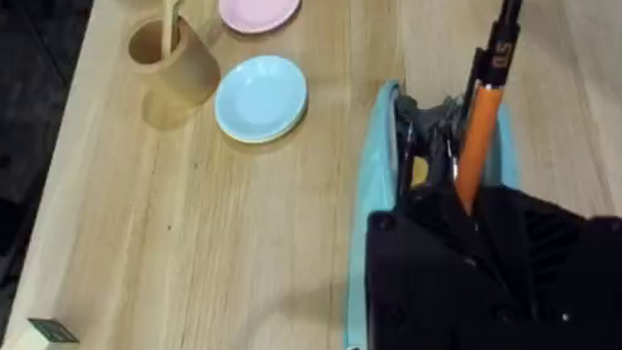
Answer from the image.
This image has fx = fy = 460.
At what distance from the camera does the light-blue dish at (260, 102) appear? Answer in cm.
38.5 centimeters.
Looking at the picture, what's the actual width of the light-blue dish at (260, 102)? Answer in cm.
7.7 centimeters.
